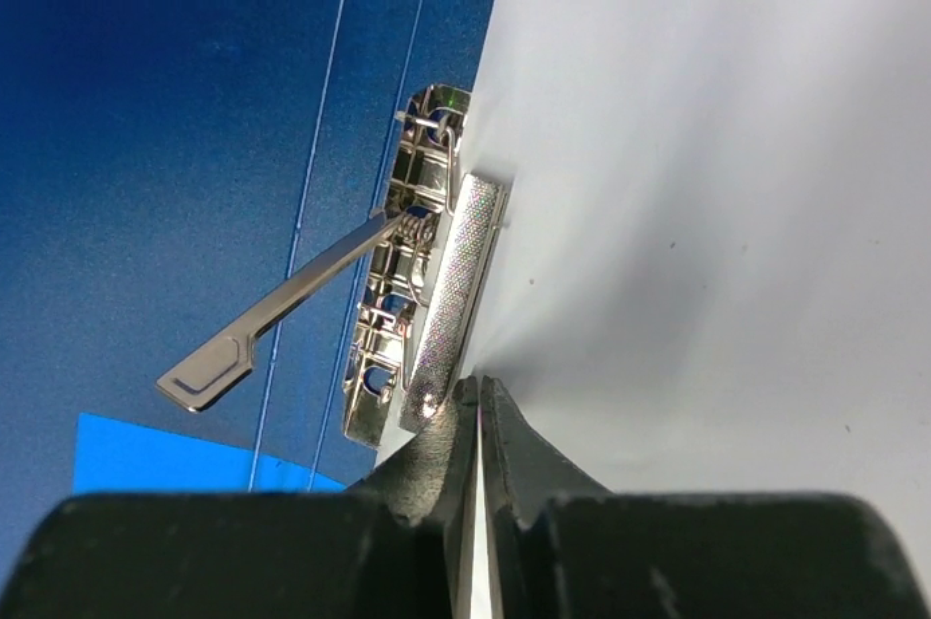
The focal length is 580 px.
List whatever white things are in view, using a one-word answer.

Paper

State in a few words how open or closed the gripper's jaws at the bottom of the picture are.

Nearly closed

Is the metal clip seen at 421,308 leftward or rightward of the gripper? Tell me briefly.

I'm going with left.

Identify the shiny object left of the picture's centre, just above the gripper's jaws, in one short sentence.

It is a silver metal clip with a long lever.

